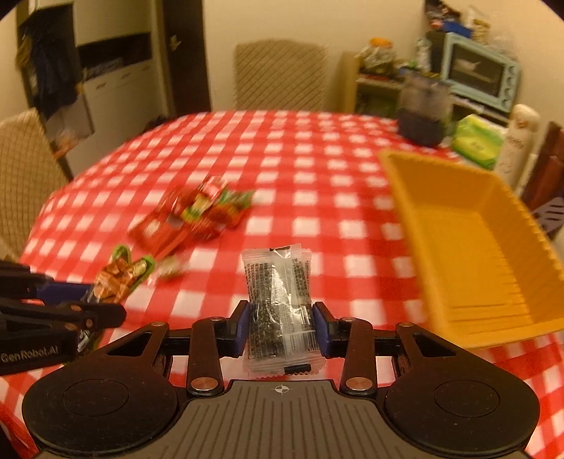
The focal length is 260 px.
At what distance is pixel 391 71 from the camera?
37.39 inches

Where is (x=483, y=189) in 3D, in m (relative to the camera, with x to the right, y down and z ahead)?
(0.312, -0.084, 0.311)

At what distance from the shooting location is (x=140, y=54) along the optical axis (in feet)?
6.852

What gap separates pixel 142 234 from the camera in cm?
27.0

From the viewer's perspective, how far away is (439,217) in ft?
1.053

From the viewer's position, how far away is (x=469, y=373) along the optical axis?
52mm

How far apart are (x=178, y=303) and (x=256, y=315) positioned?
12.9 centimetres

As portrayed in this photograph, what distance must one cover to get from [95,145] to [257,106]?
166.7 centimetres

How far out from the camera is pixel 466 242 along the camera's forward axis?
287 mm

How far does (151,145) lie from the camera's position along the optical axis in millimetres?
509

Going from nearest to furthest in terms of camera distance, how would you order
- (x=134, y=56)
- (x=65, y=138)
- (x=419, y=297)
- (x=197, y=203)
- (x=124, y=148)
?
(x=419, y=297), (x=197, y=203), (x=124, y=148), (x=65, y=138), (x=134, y=56)

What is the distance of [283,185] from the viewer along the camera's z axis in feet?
1.204

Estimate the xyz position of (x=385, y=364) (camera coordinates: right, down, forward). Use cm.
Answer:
(8.2, 9.3, 17.9)

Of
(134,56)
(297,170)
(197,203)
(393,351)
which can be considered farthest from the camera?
(134,56)

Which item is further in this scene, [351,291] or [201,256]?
[201,256]

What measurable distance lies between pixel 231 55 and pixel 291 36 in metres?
0.339

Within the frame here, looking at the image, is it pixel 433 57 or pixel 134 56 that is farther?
pixel 134 56

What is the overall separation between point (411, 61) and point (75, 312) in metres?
1.578

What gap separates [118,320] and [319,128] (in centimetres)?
53.0

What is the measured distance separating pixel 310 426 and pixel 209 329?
5.2 cm

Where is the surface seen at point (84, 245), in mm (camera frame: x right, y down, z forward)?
(-268, 2, 288)

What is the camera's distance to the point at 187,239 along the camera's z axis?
28.5 cm

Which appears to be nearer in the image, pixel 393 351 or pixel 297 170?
pixel 393 351
